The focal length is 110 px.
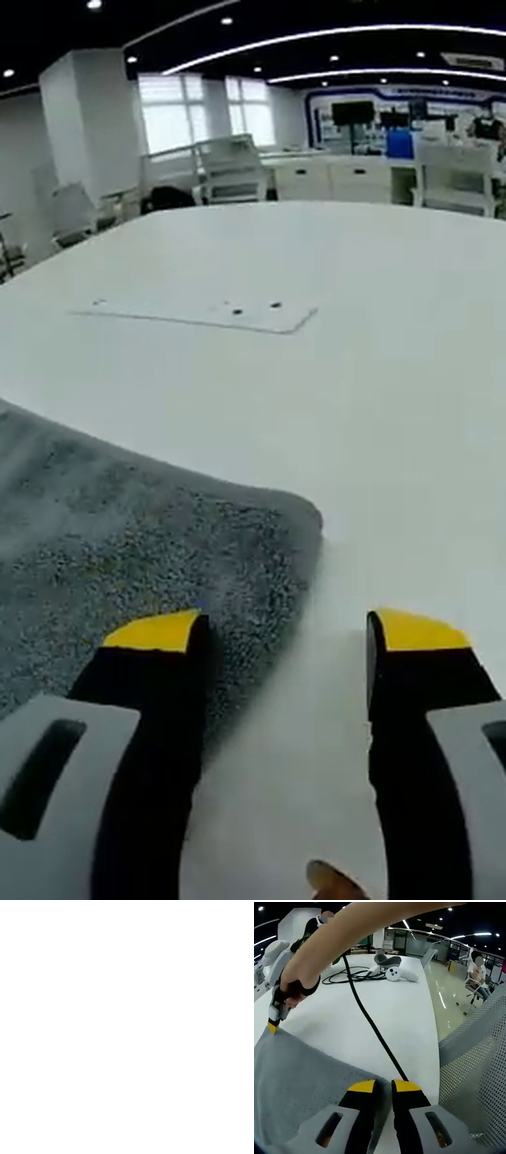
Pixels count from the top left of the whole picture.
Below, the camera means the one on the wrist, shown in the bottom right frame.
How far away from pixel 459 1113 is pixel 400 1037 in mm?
172

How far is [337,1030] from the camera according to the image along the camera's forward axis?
21.4 cm

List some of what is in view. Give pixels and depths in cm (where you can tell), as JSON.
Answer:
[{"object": "grey towel", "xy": [287, 1085]}, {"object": "white bench", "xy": [398, 1006], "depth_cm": 28.1}]

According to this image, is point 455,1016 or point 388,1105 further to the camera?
point 455,1016

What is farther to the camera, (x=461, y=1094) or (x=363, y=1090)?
(x=461, y=1094)

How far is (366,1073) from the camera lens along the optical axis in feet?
0.488

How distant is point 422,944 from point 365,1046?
6.725m

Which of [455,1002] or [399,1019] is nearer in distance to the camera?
[399,1019]

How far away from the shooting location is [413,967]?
2.248 feet

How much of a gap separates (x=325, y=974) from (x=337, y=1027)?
0.514 metres

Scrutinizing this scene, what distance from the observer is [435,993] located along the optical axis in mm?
2333

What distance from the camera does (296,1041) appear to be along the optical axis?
0.613ft

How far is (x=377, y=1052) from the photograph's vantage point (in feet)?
0.582

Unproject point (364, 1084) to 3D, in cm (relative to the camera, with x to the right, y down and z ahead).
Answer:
(-1.6, 5.3, 9.3)

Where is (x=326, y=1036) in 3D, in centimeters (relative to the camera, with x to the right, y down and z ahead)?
(-10.6, 1.6, 20.1)

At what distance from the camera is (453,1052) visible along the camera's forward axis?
0.161 metres

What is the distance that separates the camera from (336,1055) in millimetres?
170

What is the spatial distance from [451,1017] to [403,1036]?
1.895m
